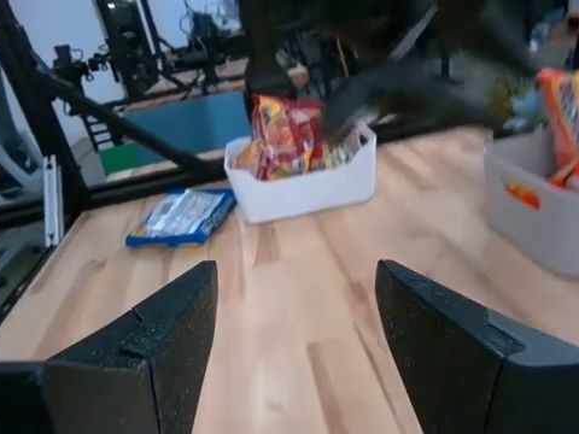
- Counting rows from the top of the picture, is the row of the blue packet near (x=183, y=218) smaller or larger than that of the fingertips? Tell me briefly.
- The row number is smaller for the blue packet near (x=183, y=218).
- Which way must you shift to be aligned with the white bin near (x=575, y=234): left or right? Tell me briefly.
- Right, as far as I can tell.
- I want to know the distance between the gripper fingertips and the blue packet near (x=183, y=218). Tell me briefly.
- approx 0.431 m
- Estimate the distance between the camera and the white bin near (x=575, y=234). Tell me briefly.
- About 0.303 m from the camera.
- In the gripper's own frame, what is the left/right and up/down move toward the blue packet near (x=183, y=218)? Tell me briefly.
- Shift 0.124 m left and 0.134 m down.
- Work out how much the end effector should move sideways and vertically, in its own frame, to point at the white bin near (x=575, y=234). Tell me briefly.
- Go 0.229 m right and 0.066 m down.
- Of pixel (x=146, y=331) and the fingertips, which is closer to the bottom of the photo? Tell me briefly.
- Pixel (x=146, y=331) is nearer the bottom of the photo than the fingertips.
